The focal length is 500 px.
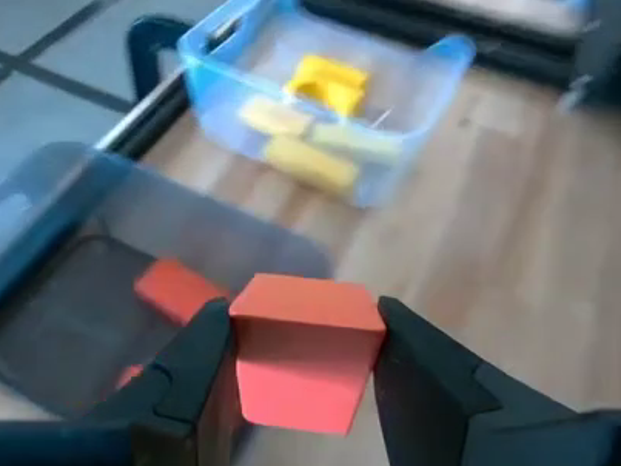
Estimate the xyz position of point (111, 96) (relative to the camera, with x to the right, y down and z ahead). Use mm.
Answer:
(-730, -501, 1767)

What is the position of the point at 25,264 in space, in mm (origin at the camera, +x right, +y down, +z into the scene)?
(-185, 21, 306)

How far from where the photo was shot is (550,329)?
0.344 m

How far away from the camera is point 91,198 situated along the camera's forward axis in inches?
12.87

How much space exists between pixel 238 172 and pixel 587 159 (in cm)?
29.7

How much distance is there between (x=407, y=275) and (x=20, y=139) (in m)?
1.633

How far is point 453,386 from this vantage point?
0.235 ft

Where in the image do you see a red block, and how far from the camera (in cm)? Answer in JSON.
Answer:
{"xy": [301, 349], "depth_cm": 10.1}

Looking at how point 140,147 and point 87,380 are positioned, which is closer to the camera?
point 87,380

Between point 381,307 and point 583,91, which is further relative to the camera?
point 583,91

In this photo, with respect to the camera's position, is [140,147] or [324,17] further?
[324,17]

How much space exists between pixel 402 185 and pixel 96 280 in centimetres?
24.3

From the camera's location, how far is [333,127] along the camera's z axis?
35.2cm

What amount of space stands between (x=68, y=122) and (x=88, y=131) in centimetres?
9.4

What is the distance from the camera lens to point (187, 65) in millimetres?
373

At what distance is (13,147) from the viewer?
1550 millimetres

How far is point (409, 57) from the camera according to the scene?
508mm

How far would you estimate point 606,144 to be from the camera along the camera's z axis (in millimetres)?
463
